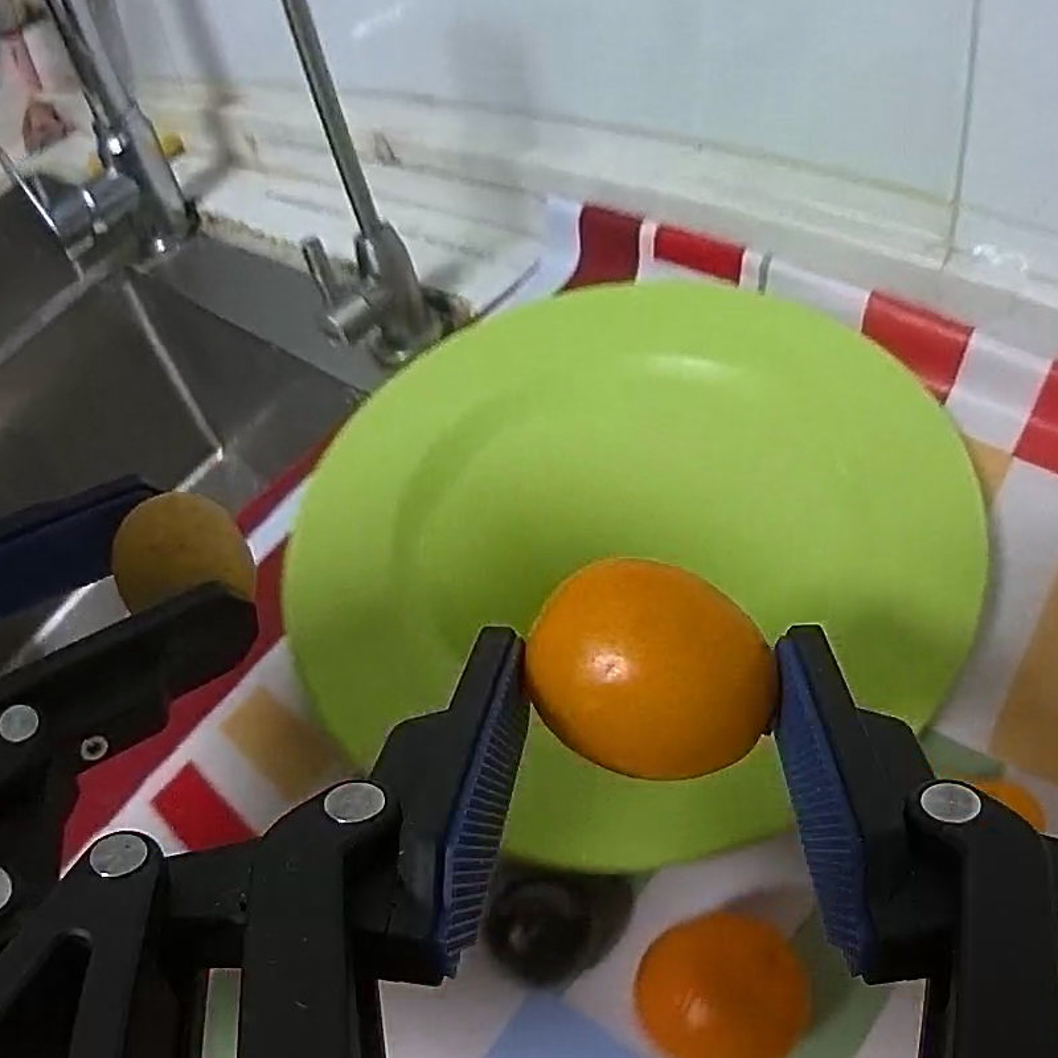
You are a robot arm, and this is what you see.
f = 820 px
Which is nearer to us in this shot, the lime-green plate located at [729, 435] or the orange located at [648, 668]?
orange
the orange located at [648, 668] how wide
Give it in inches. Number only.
1.4
